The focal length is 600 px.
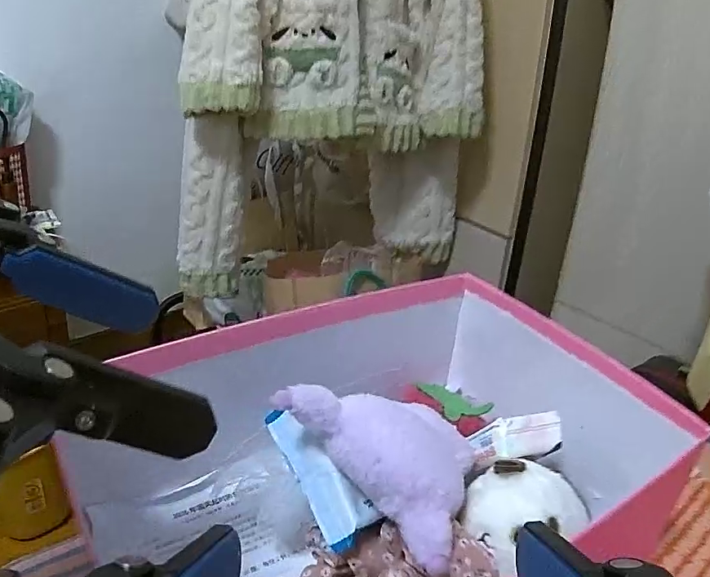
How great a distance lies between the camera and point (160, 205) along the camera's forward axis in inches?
61.18

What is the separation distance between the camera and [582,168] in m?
0.96

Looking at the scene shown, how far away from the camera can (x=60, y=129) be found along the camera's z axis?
1.30m

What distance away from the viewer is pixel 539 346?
0.37 metres

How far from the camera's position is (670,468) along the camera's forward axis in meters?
0.25

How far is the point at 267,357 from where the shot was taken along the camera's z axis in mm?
345

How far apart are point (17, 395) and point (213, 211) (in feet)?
3.07

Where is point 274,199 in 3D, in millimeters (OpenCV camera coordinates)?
(-204, -231, 1543)

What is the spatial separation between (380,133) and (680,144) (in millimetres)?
506

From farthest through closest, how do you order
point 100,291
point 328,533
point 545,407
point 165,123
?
point 165,123 > point 545,407 > point 328,533 > point 100,291

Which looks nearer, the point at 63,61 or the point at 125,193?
the point at 63,61

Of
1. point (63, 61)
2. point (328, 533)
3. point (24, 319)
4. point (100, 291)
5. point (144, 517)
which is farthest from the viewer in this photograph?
point (63, 61)

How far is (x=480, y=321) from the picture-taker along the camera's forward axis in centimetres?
41.4

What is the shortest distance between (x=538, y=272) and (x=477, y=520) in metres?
1.02

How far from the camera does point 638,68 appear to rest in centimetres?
84.0

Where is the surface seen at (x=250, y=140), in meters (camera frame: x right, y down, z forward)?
(-0.183, -0.264, 1.044)

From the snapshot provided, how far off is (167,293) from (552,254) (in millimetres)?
1051

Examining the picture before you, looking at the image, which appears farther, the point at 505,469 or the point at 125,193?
the point at 125,193

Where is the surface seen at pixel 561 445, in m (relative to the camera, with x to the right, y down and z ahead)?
(0.119, 0.087, 0.327)

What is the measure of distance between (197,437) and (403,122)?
995 mm

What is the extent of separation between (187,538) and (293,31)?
799 mm

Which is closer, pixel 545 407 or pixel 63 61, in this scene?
pixel 545 407

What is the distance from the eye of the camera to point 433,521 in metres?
0.25
